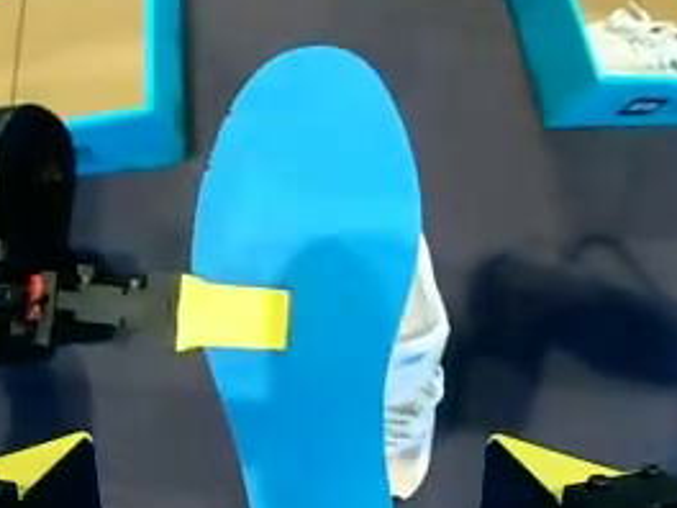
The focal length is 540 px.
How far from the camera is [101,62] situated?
1.847 feet

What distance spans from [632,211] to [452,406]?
1.045 feet

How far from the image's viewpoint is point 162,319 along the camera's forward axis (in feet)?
0.58

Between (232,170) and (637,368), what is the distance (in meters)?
0.56

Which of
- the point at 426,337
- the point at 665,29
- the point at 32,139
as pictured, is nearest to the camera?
the point at 32,139

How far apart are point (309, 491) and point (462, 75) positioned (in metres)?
0.52

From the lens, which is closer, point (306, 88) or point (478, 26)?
point (306, 88)

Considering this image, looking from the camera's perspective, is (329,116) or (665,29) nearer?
(329,116)

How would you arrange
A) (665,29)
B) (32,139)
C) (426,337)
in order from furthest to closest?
1. (665,29)
2. (426,337)
3. (32,139)

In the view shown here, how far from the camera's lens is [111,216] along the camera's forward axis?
548 millimetres

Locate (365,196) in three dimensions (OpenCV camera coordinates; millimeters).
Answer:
(11, -22, 208)

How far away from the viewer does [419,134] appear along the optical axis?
0.58 m

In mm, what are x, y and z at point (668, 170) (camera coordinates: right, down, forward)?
(427, -105, 598)

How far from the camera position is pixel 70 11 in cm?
56.7

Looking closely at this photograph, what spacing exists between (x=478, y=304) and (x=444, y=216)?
9.9cm

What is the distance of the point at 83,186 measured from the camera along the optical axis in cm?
54.9

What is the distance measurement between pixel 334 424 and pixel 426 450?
0.32 meters

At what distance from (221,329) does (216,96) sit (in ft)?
1.46

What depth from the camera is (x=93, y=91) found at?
0.56 m

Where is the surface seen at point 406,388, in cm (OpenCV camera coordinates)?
(5.7, 11.2, 43.8)

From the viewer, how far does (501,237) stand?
1.877ft

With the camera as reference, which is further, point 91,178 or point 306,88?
point 91,178

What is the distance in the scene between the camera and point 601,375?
1.841 feet
